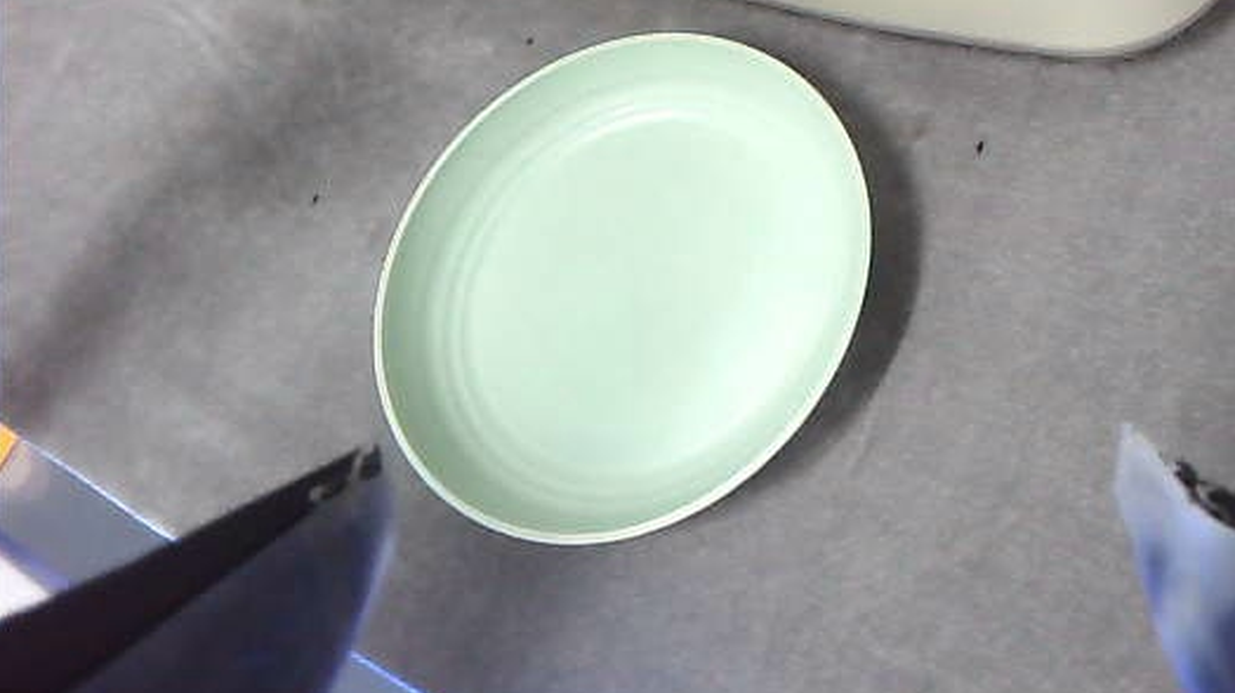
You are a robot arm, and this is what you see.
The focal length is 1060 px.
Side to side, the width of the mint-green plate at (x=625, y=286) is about 20 cm.
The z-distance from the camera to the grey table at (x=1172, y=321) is 34 cm.
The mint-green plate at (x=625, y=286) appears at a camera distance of 41 cm.
